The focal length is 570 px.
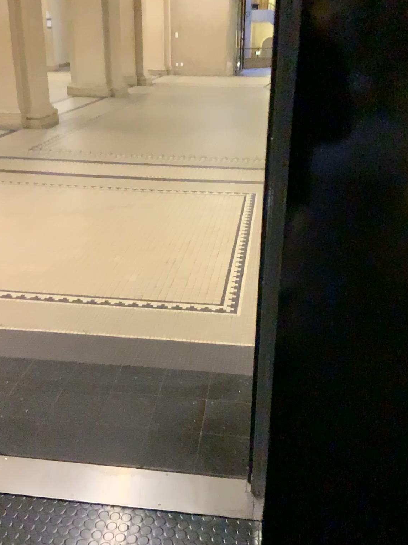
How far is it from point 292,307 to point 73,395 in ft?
4.66

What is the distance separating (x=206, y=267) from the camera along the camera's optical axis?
356 centimetres

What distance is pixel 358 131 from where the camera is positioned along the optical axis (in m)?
1.01

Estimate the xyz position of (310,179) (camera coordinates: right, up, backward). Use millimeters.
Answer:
(202, 176, -1073)

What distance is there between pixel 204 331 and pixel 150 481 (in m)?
1.03

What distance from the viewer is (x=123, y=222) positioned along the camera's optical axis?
14.3 ft

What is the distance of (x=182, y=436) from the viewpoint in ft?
6.84

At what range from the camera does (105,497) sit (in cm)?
182

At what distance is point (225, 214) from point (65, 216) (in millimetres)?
1274

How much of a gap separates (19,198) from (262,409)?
3.92 m

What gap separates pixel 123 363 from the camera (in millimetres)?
2546

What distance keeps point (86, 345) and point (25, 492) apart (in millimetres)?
914

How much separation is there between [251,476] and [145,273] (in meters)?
1.85

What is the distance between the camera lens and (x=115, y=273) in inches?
137

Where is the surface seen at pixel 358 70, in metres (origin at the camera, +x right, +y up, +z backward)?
(0.26, 0.34, -0.96)

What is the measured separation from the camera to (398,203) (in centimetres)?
106

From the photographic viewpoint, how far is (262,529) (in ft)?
4.93

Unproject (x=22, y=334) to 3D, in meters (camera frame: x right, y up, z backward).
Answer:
(-0.88, -0.30, -2.74)
